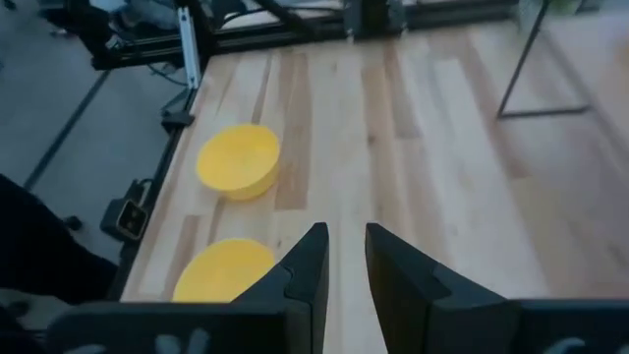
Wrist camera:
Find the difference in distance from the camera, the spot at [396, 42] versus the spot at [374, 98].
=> 88 mm
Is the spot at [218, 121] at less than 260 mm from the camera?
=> Nope
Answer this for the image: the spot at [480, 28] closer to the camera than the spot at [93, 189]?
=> Yep
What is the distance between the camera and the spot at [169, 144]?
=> 550 mm
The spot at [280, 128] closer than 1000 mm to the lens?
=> Yep
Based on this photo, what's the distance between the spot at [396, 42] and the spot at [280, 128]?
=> 303 mm
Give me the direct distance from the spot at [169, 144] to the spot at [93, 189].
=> 1391 mm
